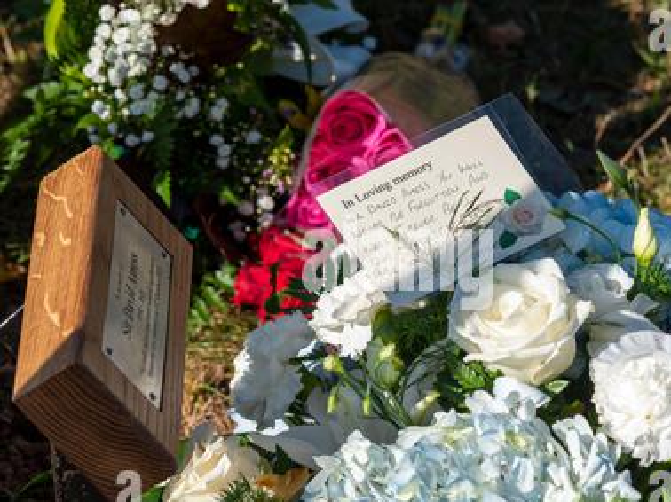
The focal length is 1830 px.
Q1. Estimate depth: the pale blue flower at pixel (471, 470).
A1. The picture puts the pale blue flower at pixel (471, 470) at a depth of 33.5 in.

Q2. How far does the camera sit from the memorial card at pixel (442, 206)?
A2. The camera sees the memorial card at pixel (442, 206) at a depth of 40.2 in.

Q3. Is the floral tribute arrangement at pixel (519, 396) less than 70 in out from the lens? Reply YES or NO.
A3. YES

